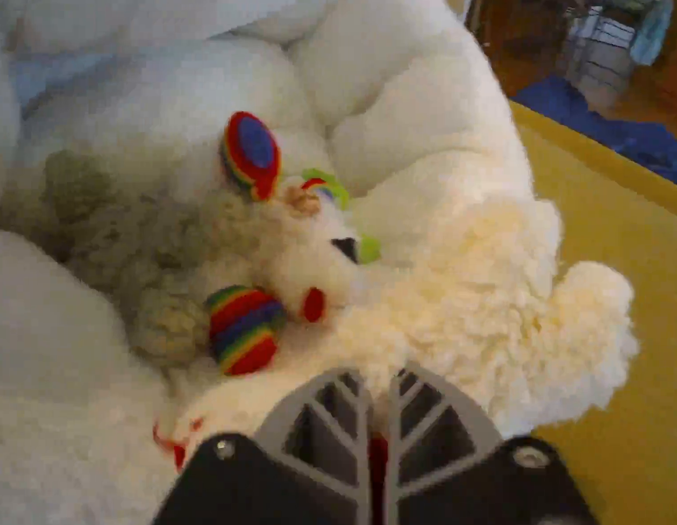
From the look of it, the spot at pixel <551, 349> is 12 centimetres from the camera.
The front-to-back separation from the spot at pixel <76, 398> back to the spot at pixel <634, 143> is 207 centimetres.
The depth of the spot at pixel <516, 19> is 311 centimetres.
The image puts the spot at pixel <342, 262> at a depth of 18 centimetres.
